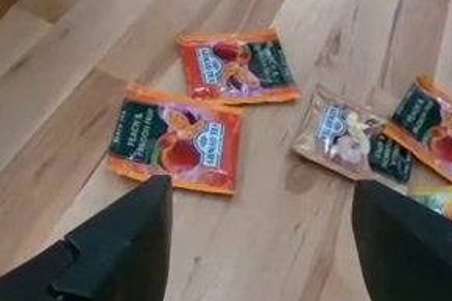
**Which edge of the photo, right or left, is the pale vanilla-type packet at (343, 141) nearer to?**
right

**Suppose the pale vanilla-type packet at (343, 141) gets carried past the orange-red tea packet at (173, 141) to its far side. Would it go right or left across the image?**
left

